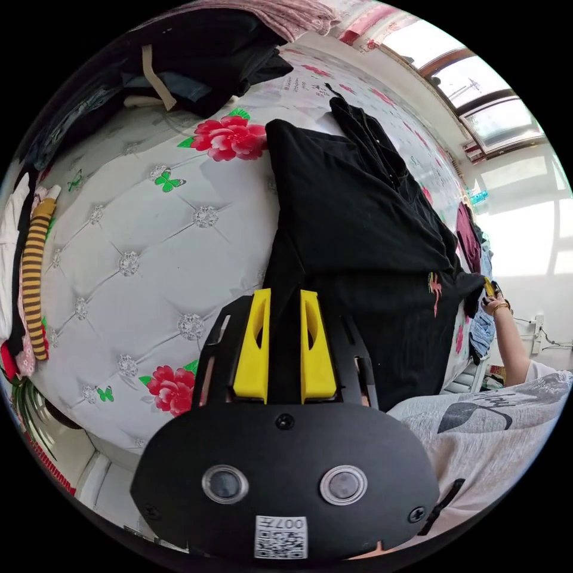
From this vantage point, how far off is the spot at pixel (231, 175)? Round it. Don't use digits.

Eight inches

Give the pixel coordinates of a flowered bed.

(149, 239)

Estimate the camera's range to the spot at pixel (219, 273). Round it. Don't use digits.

Seven inches

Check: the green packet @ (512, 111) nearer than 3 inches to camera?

No green packet in this image

